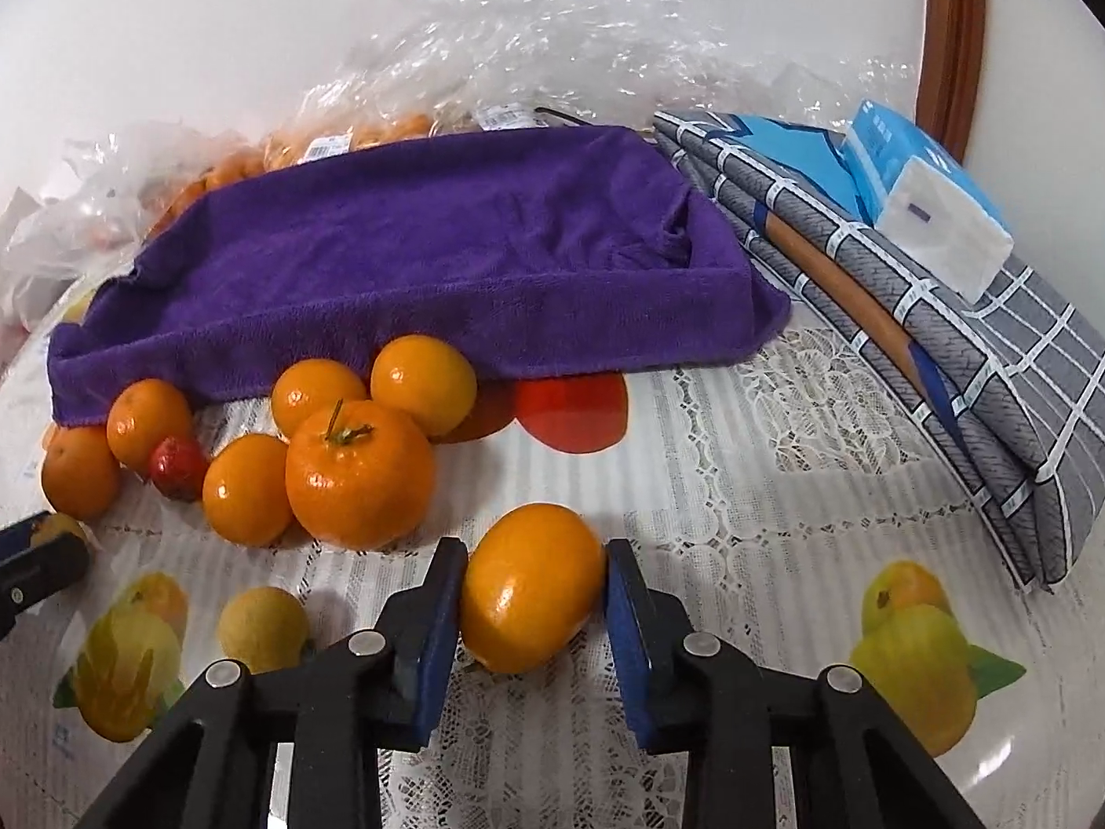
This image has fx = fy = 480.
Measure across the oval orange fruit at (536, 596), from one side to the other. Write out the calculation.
True size ≈ 3.0 cm
Edges: (476, 546), (579, 631)
Apparent size = √((579 − 476)² + (631 − 546)²) = 134 px
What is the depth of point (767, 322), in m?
0.187
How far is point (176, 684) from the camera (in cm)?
10.1
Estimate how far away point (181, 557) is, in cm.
13.1
